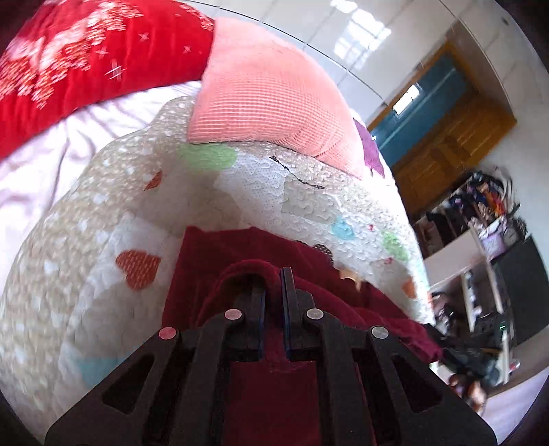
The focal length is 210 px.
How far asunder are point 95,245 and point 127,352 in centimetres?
10.5

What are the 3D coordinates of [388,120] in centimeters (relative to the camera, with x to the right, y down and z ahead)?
(157.4, -141.2, 230.1)

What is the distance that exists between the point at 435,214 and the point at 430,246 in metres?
0.33

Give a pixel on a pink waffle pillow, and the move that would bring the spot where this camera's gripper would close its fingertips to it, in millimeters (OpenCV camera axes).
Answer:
[268, 92], offset (-5, -239, 150)

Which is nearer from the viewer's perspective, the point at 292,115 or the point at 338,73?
the point at 292,115

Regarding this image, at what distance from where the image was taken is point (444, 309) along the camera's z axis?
1069mm

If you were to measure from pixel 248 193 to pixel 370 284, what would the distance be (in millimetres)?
235

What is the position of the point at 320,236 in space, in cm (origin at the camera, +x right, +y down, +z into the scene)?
(7.4, 1.7, 31.6)

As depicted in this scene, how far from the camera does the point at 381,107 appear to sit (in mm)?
1989

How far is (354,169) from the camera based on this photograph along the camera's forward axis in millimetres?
461

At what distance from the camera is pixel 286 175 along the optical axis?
1.143 feet

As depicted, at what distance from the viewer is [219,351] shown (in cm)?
5.8

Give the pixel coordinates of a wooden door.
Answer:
(446,137)

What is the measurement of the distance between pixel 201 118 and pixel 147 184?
122 millimetres

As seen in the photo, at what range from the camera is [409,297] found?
0.35m

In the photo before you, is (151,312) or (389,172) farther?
(389,172)

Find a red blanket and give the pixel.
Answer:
(69, 58)

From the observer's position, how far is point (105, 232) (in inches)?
6.49

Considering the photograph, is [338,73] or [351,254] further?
[338,73]

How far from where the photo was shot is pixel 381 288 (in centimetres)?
32.1

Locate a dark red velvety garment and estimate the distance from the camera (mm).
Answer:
[219,260], 190 mm
